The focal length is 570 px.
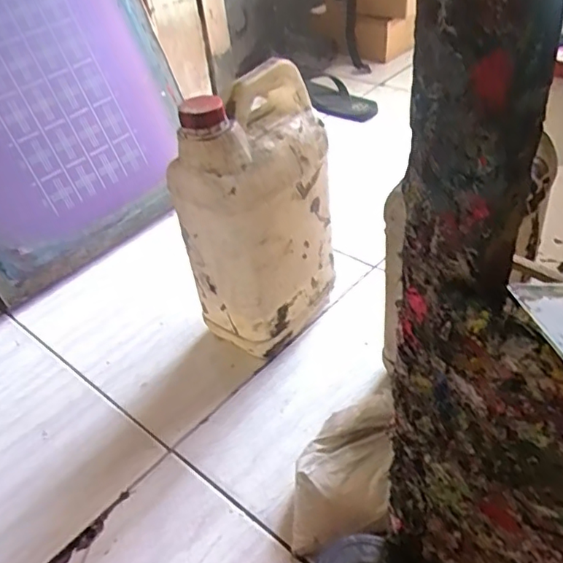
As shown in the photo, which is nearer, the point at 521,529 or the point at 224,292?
the point at 521,529

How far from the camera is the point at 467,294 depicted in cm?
21.1

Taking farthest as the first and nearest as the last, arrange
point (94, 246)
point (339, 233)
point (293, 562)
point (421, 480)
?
point (339, 233), point (94, 246), point (293, 562), point (421, 480)

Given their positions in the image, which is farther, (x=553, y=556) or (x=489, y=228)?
(x=553, y=556)

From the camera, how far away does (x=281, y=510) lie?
0.577 meters

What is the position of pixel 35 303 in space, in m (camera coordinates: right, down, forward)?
(-0.387, 0.035, 0.901)

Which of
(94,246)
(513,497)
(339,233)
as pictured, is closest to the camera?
(513,497)

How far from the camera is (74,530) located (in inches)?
23.22

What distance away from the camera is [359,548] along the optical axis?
0.370m

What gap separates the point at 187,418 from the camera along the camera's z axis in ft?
2.258

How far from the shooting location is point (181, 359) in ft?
2.512

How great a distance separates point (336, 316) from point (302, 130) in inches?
10.82

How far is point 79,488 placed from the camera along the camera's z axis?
25.15 inches

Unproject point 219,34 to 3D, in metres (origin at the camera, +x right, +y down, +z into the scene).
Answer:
(-0.149, -0.597, 1.385)

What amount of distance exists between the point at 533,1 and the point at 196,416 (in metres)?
0.613

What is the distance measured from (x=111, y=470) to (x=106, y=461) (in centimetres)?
1.4

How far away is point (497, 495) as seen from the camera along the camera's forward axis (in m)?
0.265

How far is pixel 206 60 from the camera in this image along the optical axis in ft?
4.577

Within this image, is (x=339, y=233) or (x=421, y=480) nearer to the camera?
(x=421, y=480)

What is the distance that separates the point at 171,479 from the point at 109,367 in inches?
8.44

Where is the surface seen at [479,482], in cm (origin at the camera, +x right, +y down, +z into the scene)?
(9.3, 9.4, 26.8)

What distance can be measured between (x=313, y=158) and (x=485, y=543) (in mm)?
448

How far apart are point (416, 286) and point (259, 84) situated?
1.451ft
